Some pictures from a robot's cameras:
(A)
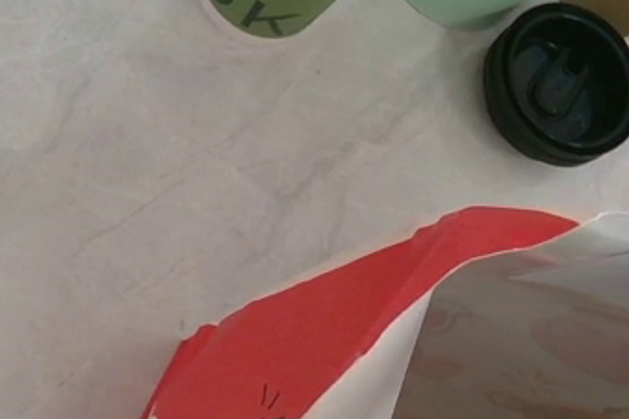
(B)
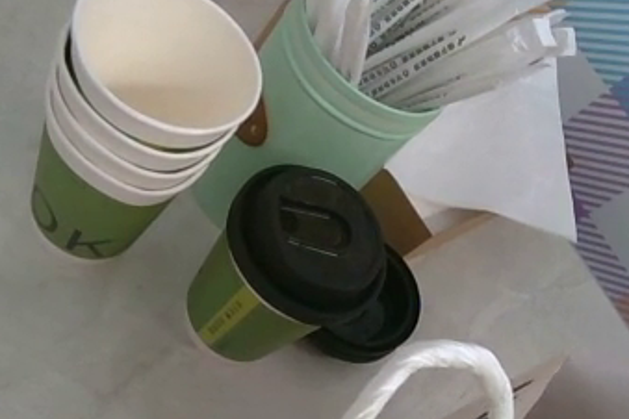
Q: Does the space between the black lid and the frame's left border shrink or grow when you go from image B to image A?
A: Grow.
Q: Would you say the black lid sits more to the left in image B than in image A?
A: Yes.
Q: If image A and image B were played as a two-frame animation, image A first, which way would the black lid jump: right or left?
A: Left.
